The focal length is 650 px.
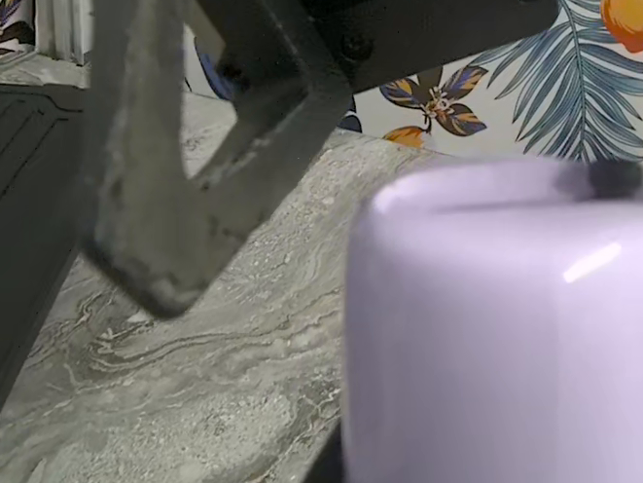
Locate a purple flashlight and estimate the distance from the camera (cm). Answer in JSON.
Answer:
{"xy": [504, 390], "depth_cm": 6.3}

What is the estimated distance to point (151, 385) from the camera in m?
0.469

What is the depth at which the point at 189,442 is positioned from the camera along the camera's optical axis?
439 mm

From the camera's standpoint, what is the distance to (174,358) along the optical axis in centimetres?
48.5

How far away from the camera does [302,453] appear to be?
1.416 ft

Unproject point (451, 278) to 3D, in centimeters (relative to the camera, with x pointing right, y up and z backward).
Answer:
(1.2, -0.3, -6.3)

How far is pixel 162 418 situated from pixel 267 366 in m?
0.064

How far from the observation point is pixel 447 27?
0.141 metres

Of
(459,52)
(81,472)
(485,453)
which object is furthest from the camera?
(81,472)

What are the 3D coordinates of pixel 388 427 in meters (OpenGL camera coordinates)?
(0.007, -0.017, -0.070)

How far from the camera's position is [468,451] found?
0.065 m

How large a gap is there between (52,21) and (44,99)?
342 millimetres

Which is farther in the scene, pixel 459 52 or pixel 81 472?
pixel 81 472

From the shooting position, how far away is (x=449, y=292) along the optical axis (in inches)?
2.46

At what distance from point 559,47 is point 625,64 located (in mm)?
77

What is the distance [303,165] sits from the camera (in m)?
0.119

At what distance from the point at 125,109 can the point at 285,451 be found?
1.224 feet
